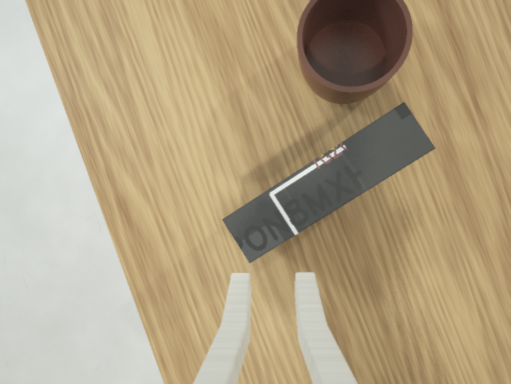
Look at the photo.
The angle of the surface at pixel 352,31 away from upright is 90°.
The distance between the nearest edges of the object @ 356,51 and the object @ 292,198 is 15 mm.
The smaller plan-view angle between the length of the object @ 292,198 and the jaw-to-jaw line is 32°.
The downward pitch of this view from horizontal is 82°.
